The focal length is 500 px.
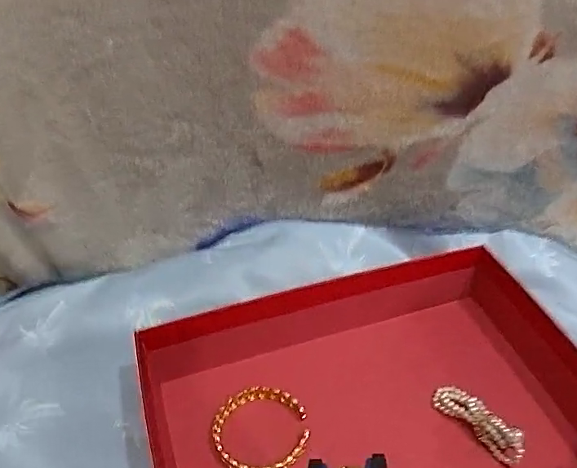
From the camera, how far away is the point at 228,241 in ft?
1.322

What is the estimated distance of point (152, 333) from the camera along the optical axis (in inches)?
11.46

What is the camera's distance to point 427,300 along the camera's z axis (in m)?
0.350

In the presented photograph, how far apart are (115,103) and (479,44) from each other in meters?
0.240

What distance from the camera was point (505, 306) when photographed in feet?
1.057

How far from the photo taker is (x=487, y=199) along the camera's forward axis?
372mm

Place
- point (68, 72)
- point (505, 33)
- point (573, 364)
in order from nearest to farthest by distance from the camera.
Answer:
point (573, 364) → point (505, 33) → point (68, 72)

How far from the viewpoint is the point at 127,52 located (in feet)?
0.997

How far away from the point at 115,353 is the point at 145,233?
10.4 cm

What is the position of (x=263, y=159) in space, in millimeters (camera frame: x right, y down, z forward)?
(-19, -54, 361)

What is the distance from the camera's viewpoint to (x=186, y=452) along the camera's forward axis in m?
0.265

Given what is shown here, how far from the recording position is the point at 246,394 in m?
0.295

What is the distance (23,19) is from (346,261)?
29.3 cm

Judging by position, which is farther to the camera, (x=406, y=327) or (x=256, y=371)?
(x=406, y=327)

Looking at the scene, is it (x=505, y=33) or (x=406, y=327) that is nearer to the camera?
(x=505, y=33)

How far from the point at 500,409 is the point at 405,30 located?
245 millimetres

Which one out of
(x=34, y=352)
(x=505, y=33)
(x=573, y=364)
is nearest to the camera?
(x=573, y=364)

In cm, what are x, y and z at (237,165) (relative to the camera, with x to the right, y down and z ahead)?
(-3.8, -5.1, 36.5)

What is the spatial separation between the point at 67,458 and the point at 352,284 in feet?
0.701

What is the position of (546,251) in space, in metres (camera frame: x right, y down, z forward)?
(0.201, 0.007, 0.358)

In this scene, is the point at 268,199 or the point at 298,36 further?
the point at 268,199

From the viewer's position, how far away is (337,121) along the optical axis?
13.18 inches

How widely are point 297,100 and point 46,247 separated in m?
0.241
